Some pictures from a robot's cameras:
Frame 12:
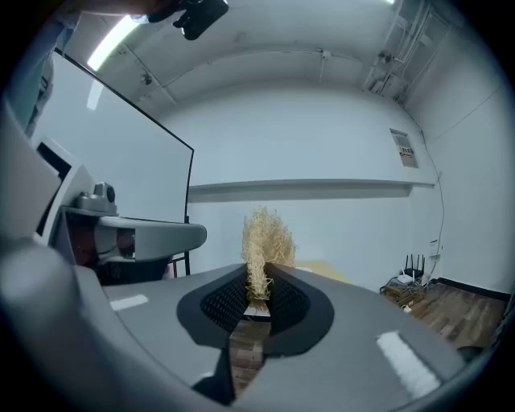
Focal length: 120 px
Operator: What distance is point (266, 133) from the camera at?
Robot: 1121 millimeters.
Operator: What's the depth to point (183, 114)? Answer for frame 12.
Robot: 1397 millimeters.
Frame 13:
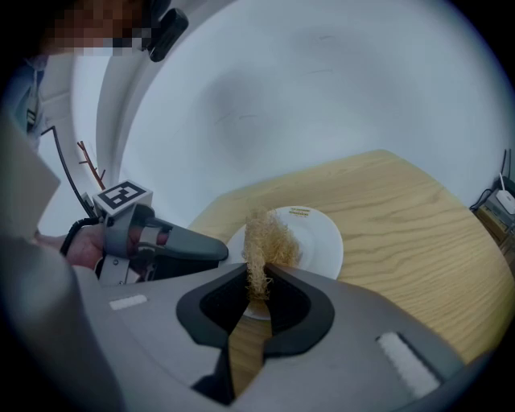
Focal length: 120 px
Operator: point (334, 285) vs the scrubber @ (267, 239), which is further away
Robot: The scrubber @ (267, 239).
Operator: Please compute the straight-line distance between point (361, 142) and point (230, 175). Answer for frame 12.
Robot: 1382 millimeters.
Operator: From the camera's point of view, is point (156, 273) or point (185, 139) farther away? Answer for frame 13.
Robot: Point (185, 139).
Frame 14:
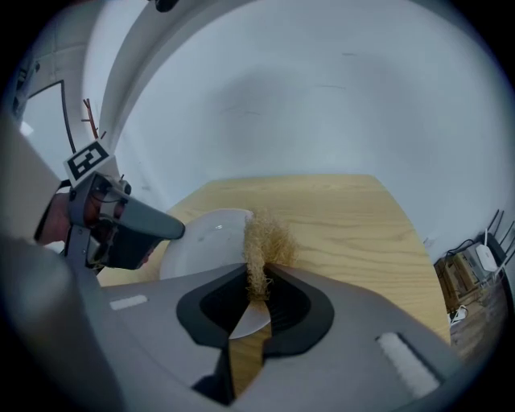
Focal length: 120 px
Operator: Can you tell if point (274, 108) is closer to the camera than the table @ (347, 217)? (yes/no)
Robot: No.
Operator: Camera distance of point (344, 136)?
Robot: 248 millimeters.
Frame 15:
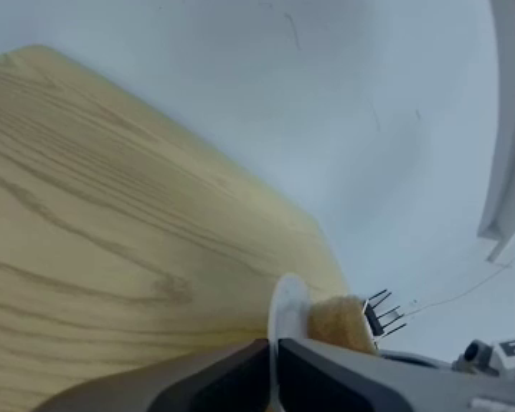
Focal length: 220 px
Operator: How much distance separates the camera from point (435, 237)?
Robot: 799 millimeters.
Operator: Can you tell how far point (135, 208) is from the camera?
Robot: 163 millimeters.
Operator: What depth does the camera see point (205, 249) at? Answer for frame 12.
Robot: 1191 millimeters.
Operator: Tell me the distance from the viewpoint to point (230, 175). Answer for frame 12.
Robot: 1100 millimeters.
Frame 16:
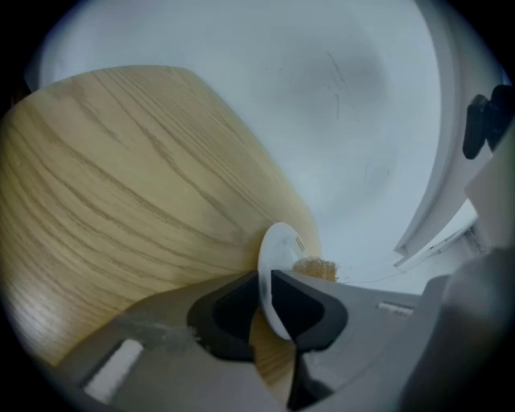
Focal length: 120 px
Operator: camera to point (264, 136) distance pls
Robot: 273 millimeters.
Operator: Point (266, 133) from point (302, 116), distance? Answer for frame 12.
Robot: 472 millimeters.
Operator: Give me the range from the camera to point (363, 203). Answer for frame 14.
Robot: 186 millimeters.
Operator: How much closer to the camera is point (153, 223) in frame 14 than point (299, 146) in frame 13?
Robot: 202 millimeters.
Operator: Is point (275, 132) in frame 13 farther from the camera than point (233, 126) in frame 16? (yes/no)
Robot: Yes.
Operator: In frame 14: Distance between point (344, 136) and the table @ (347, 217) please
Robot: 221 millimeters.
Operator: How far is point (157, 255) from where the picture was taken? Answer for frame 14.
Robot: 205 millimeters.
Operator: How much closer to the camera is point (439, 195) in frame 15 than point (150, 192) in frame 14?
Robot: 285 millimeters.
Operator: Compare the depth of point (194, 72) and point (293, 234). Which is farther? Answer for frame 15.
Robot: Point (293, 234).
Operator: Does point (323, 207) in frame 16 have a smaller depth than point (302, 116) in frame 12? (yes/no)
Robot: Yes.
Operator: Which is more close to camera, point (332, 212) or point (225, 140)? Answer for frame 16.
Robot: Point (225, 140).
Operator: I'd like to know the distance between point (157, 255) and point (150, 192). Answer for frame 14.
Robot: 1005 millimeters.
